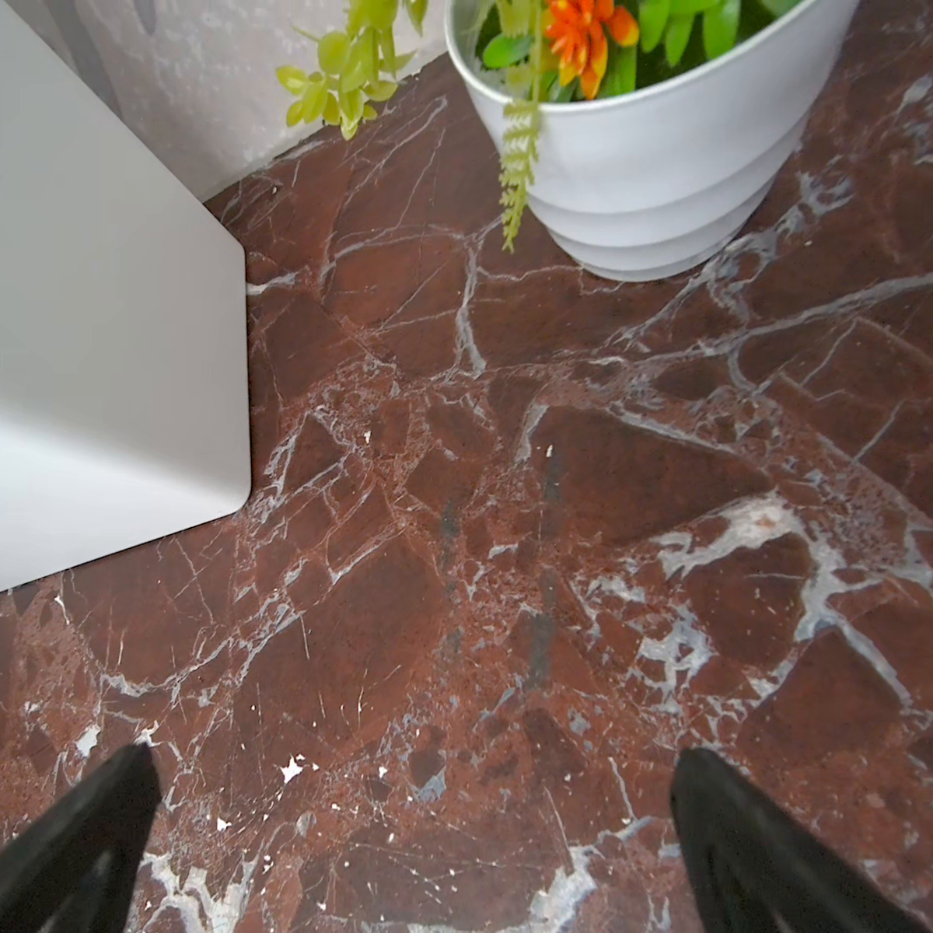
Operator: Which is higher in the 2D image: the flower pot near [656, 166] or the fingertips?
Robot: the flower pot near [656, 166]
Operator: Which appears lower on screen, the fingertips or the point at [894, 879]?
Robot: the point at [894, 879]
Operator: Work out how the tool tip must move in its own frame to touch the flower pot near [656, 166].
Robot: 8.2 centimetres to the right, then 9.3 centimetres up, then 12.8 centimetres forward
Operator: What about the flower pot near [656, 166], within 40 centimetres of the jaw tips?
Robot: yes
